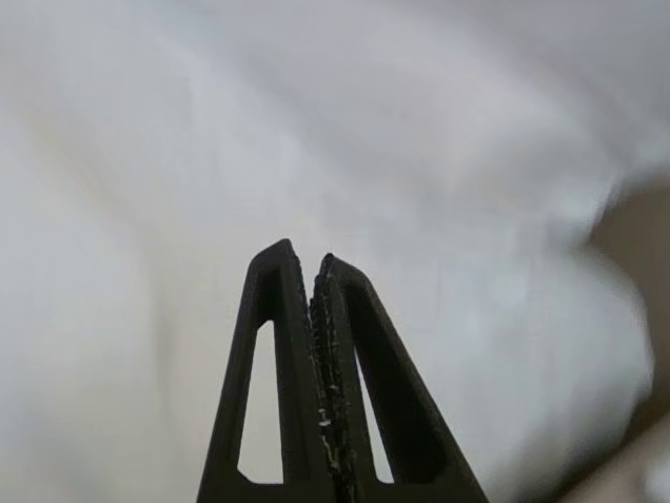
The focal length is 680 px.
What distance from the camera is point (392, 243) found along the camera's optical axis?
42.0 cm

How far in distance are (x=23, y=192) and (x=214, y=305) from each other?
126 mm

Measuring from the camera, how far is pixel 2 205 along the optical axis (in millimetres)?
251

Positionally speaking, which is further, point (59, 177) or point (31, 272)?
point (59, 177)

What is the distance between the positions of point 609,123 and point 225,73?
0.275m

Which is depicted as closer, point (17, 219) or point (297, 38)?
point (17, 219)

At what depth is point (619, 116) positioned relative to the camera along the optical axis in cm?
48.1

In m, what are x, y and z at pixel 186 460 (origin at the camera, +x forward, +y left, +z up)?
(0.224, 0.050, -0.071)

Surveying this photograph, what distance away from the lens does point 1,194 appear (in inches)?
10.04

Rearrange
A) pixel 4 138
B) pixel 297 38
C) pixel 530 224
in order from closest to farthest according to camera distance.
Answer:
1. pixel 4 138
2. pixel 530 224
3. pixel 297 38

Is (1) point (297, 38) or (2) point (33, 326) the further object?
(1) point (297, 38)

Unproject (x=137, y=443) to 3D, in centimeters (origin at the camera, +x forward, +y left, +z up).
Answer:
(21.5, 6.5, -6.3)

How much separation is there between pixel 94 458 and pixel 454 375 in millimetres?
218

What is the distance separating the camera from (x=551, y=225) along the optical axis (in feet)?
1.543

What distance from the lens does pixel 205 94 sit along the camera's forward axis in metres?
0.514

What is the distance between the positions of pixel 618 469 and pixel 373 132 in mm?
274

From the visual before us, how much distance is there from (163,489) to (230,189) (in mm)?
253

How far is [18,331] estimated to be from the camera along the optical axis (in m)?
0.217

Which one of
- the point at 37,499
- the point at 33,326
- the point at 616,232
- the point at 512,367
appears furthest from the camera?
the point at 616,232

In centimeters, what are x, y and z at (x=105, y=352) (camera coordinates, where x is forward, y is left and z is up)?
(22.5, 7.8, -3.4)

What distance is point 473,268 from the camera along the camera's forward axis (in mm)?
420

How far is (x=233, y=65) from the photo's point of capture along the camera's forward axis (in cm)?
53.9

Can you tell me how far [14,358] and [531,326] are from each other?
303 millimetres
